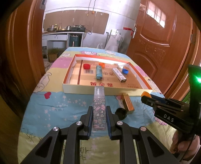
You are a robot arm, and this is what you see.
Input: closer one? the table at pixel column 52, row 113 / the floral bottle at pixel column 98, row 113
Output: Pretty sure it's the floral bottle.
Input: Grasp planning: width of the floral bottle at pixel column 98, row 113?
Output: I'd estimate 0.7 inches.
